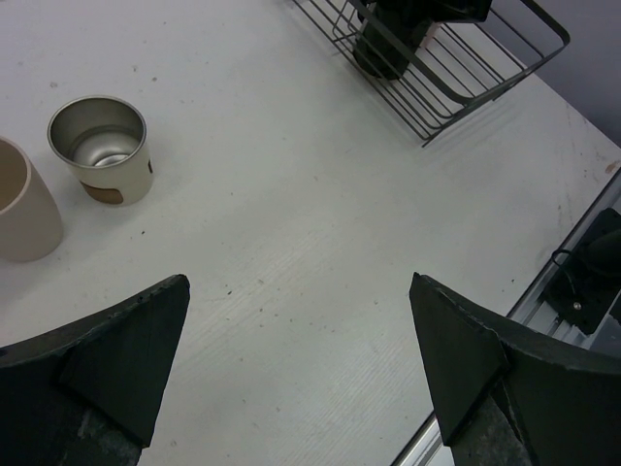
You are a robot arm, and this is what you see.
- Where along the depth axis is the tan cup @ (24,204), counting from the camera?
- 27.3 cm
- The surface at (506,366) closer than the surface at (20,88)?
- yep
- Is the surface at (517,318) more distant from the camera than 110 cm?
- nope
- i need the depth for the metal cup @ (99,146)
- 37.8 cm
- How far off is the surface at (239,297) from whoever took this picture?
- 37.8 cm
